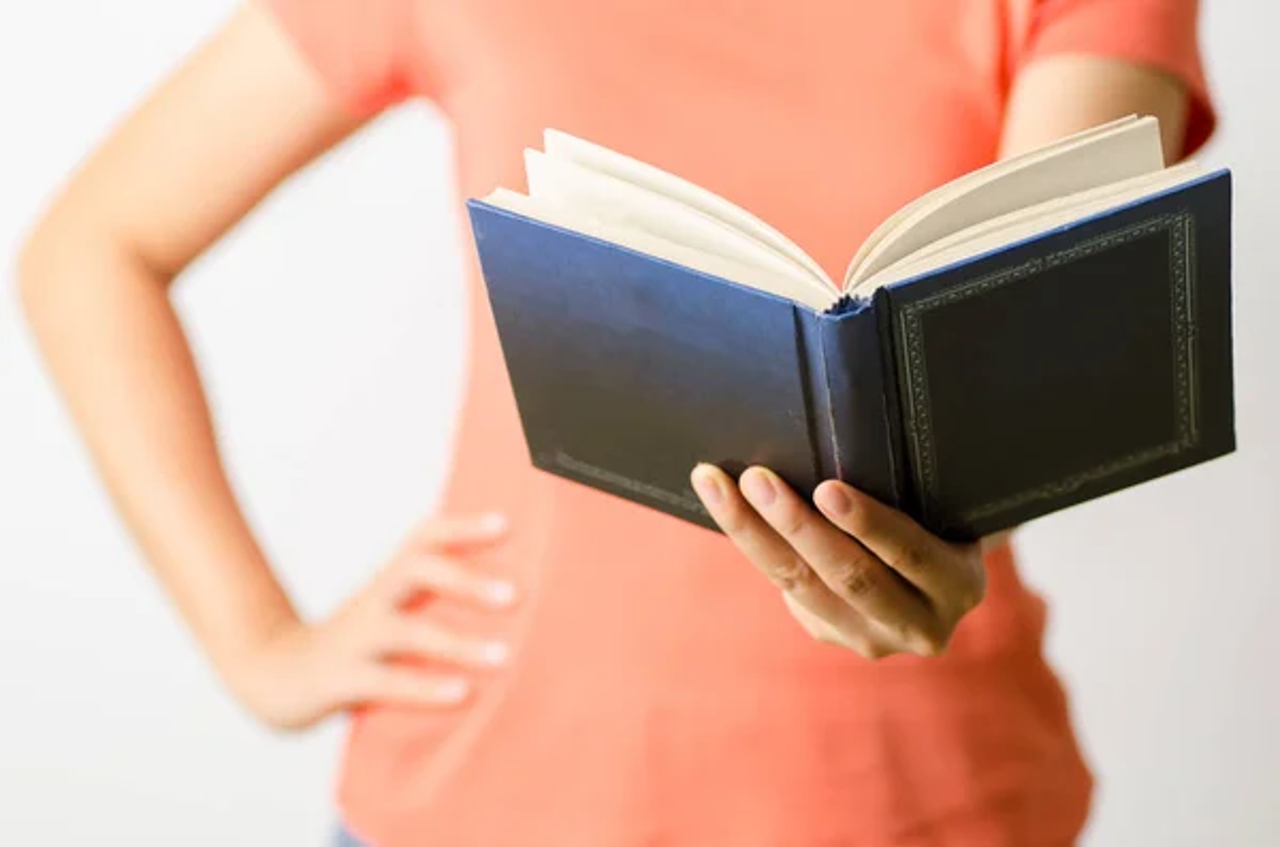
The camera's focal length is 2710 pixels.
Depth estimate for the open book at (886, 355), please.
859 millimetres.

